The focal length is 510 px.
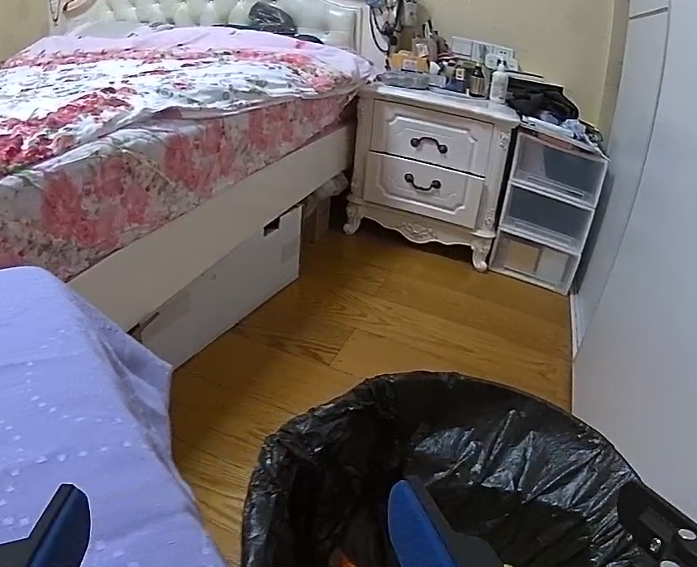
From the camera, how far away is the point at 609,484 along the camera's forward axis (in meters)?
0.30

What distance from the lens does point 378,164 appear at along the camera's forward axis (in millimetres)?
1718

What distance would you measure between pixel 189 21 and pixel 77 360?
2.25 metres

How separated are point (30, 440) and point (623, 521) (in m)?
0.24

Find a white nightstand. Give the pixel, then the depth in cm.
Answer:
(434, 161), 164.9 cm

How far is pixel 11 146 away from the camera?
1.863ft

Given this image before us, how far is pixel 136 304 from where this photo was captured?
866 mm

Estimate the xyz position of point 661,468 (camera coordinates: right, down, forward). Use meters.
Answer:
(0.436, 0.217, 0.555)

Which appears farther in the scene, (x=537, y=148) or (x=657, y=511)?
(x=537, y=148)

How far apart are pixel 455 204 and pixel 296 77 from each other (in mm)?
691

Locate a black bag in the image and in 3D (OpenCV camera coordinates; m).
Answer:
(504,401), at (0.117, 0.082, 0.355)

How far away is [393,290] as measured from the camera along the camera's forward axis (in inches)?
61.78

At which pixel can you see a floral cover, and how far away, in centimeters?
(66, 136), 64.7 centimeters

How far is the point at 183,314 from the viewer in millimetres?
1081

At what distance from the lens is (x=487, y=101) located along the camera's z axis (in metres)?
1.65

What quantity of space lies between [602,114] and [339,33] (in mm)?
1068

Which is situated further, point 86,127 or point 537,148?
point 537,148

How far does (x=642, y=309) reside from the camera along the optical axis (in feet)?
2.87

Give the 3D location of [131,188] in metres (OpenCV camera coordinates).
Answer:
(-0.344, -0.165, 0.768)

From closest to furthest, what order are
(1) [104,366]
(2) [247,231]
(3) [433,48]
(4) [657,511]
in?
(4) [657,511]
(1) [104,366]
(2) [247,231]
(3) [433,48]
